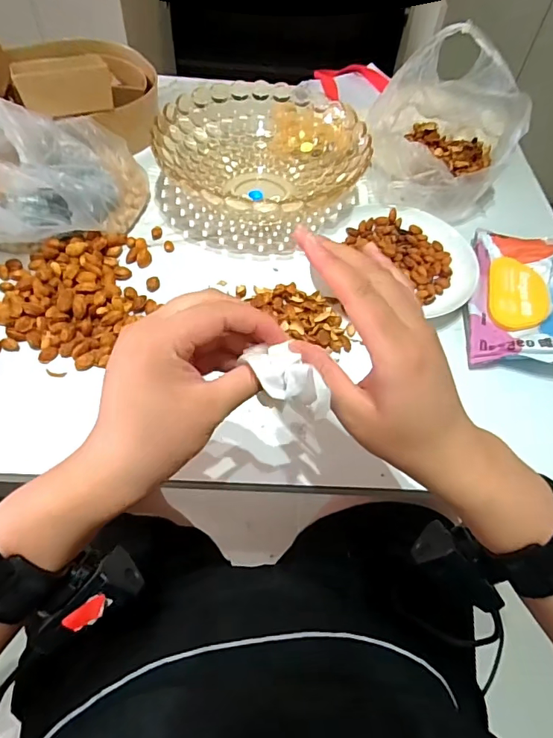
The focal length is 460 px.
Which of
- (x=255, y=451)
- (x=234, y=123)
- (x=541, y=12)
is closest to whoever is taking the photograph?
(x=255, y=451)

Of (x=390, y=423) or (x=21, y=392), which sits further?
(x=21, y=392)

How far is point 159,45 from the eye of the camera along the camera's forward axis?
139.5 cm

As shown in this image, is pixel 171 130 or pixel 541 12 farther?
pixel 541 12

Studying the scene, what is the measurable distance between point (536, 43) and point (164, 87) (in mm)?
1282

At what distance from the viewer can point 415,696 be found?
0.280 meters

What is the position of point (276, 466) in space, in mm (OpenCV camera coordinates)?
(0, 94, 445)

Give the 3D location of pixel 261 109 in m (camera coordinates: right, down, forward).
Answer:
(-0.023, -0.392, 0.698)

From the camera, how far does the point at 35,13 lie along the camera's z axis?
1435mm

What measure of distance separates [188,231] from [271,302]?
181 millimetres

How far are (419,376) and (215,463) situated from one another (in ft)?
0.817

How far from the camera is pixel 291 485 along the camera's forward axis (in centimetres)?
43.4

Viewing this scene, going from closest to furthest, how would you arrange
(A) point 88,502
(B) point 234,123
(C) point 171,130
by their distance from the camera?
(A) point 88,502 < (C) point 171,130 < (B) point 234,123

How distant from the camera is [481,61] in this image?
2.000 ft

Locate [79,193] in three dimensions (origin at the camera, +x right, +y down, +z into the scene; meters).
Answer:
(-0.231, -0.206, 0.542)

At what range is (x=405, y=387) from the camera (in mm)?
257

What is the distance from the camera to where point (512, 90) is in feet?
1.946

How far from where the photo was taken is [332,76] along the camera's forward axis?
863mm

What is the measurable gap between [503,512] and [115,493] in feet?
0.756

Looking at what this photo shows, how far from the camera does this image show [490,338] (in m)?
0.528

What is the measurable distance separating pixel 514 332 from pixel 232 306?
40.8 cm

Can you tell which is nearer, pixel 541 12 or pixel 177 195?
pixel 177 195

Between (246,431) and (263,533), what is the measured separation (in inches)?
28.17
